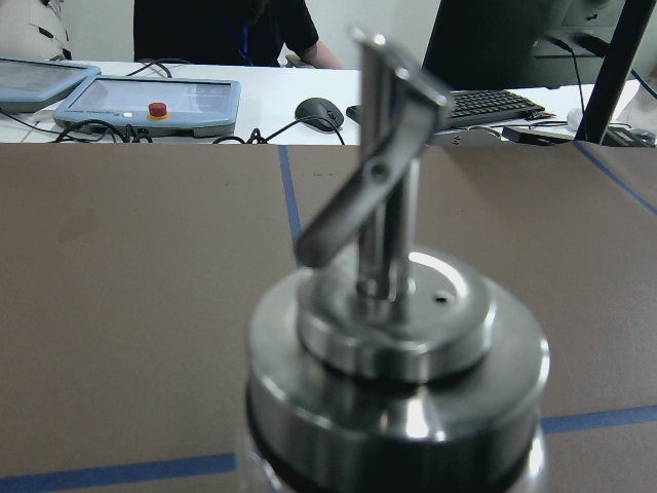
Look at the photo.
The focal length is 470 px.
Operator: camera to point 134,478 distance pls
Give it in centimeters. Answer in a sentence.
Robot: It's 23.9 centimetres away.
Operator: At what distance from the camera does point 274,166 appear in centimeters? Tell me briefly.
Robot: Maybe 53.2 centimetres.
Operator: In this picture, how far from the camera is point 77,421 in centimeters? Answer in a sentence.
Robot: It's about 26.2 centimetres away.
Operator: how far point 303,209 from point 198,229
Give it in centimeters. Answer in a sentence.
Robot: My estimate is 10.2 centimetres.
